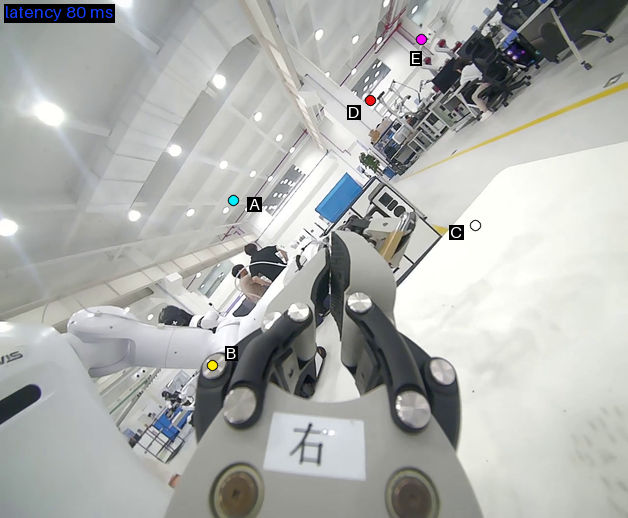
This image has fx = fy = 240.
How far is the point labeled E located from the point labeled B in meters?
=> 7.88 meters
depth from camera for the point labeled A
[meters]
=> 6.05 meters
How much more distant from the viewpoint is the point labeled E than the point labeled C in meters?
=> 4.97 meters
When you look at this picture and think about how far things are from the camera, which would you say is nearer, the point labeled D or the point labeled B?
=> The point labeled B
